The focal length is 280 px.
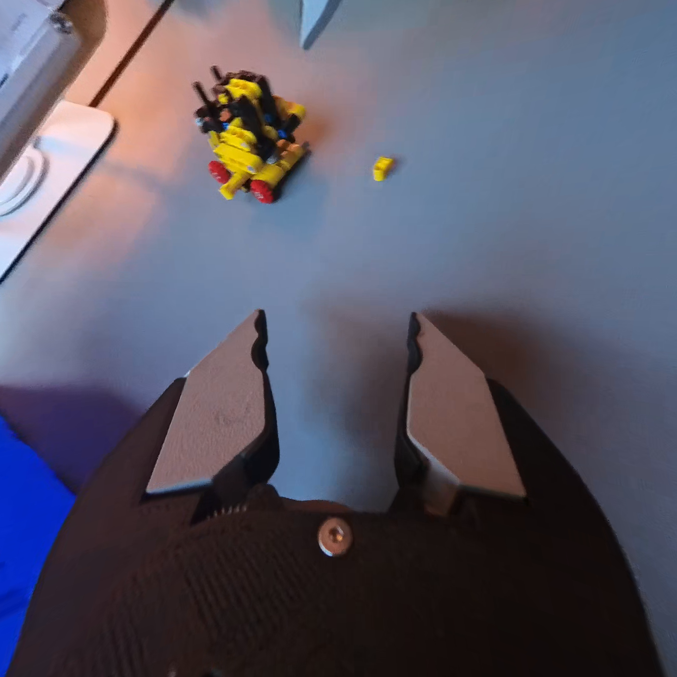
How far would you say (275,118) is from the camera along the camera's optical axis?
18.3 centimetres

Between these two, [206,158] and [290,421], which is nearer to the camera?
[290,421]

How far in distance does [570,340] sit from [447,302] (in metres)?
0.06

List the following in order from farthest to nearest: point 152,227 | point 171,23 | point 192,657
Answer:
point 171,23
point 152,227
point 192,657

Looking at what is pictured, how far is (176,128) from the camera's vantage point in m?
0.27

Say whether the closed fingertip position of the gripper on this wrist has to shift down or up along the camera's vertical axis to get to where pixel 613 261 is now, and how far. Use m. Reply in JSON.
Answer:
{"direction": "up", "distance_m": 0.024}

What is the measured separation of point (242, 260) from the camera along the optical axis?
0.672 ft

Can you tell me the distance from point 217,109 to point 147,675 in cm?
25.0

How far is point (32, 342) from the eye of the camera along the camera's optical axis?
0.24 metres

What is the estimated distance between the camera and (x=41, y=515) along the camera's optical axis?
0.501 ft

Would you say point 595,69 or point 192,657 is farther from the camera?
point 595,69

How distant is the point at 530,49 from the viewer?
192mm

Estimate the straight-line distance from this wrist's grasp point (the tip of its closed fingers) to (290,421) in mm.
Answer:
69

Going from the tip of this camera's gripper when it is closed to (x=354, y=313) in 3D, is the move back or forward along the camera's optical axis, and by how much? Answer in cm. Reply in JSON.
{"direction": "forward", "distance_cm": 1.9}

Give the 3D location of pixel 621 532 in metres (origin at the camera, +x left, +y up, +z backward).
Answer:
(-0.114, -0.079, -0.115)

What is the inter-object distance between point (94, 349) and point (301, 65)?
11.52 inches

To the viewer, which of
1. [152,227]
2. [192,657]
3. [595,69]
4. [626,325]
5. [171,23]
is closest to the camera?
[192,657]

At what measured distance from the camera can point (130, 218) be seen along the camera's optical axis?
24.9cm

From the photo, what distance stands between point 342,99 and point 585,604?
29.4cm

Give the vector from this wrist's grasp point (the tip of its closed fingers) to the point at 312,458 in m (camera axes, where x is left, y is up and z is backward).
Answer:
(0.014, -0.080, -0.002)

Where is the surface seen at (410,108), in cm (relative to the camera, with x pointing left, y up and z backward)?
(-5.2, 16.6, -20.4)

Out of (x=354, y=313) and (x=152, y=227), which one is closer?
(x=354, y=313)

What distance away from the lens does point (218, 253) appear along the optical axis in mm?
212

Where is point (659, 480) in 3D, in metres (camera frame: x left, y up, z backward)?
(-0.131, -0.058, -0.116)

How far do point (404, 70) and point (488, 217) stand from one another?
14.6cm

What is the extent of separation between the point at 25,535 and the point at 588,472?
262 mm

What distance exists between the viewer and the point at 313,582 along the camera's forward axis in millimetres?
45
